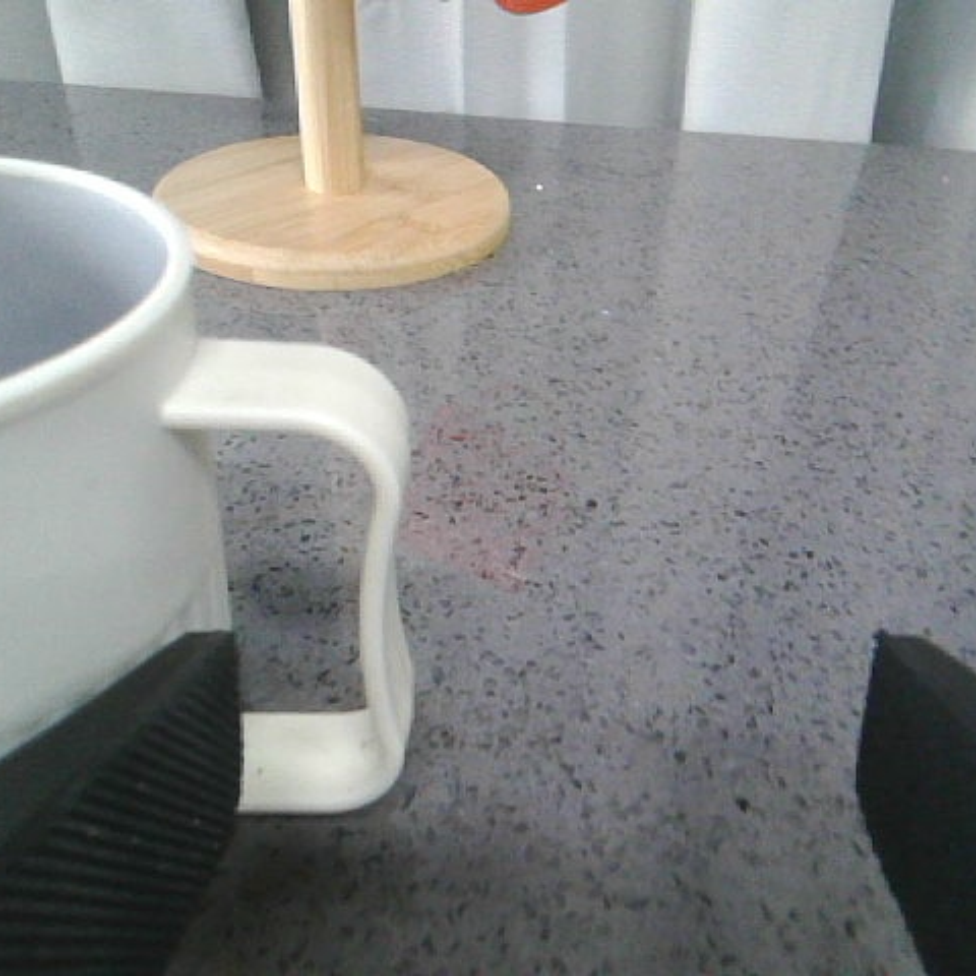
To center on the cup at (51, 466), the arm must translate left.
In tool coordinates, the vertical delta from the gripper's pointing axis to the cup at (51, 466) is 1.4 in up.
